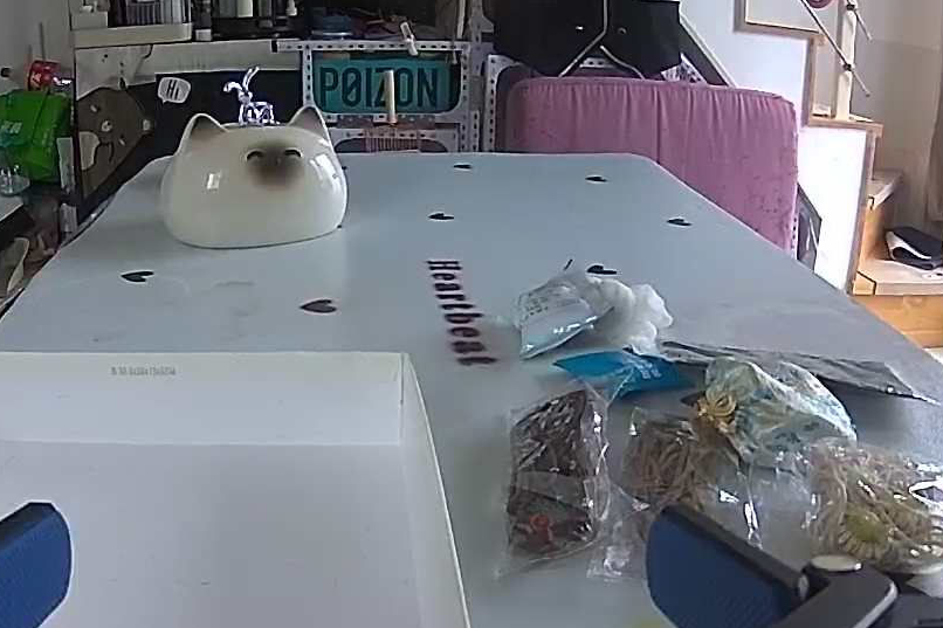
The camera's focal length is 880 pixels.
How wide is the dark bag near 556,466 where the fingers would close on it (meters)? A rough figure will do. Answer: 0.04
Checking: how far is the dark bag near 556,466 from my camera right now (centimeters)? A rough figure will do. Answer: 39
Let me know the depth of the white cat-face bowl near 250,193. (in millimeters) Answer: 769
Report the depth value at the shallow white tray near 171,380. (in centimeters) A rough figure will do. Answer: 43
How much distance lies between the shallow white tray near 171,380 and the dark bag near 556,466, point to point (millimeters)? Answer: 193
